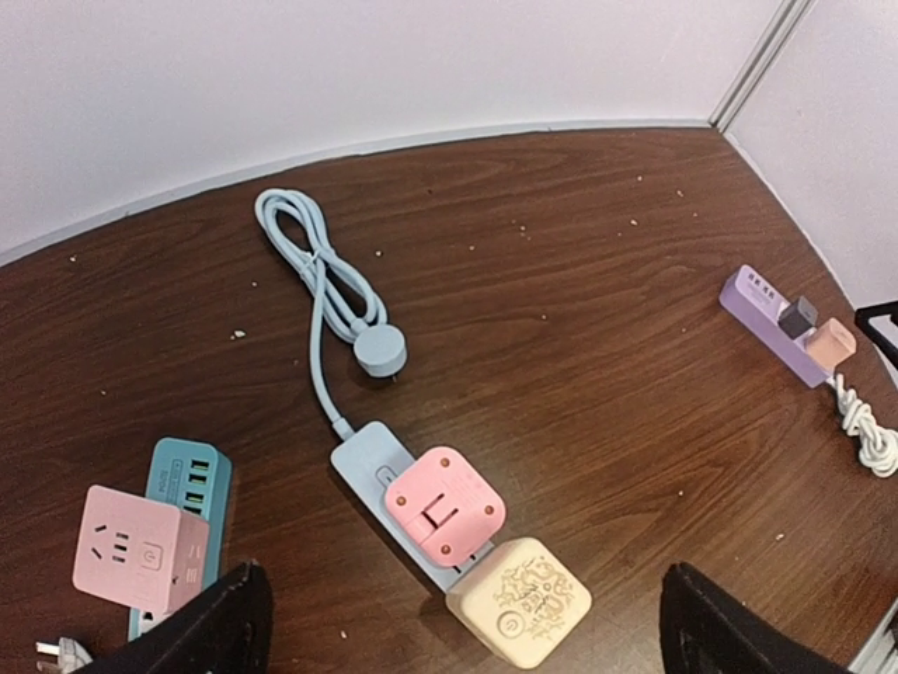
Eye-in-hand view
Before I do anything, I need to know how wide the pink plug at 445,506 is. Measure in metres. 0.065 m
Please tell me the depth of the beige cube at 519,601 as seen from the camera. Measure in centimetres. 21.8 cm
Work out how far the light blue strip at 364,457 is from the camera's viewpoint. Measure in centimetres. 29.7 cm
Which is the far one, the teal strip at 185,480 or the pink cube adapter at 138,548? the teal strip
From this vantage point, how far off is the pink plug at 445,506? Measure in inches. 10.8 in
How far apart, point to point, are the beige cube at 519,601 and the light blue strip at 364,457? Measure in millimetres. 136 mm
